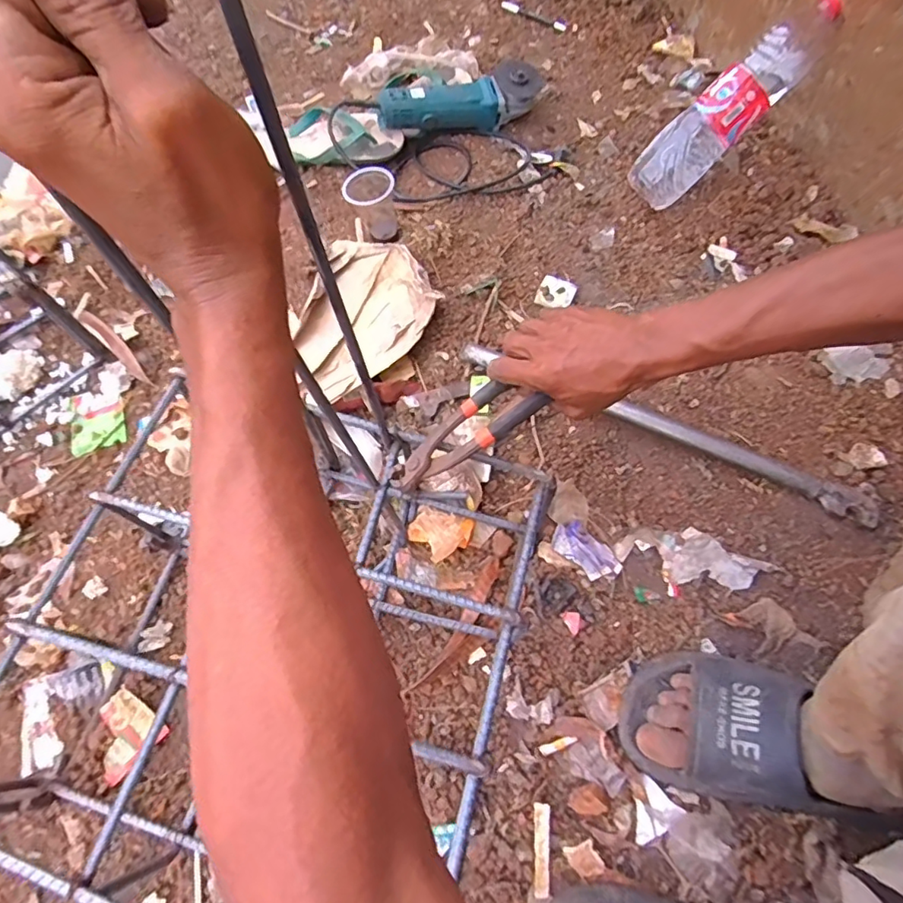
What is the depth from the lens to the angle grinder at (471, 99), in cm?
87.9
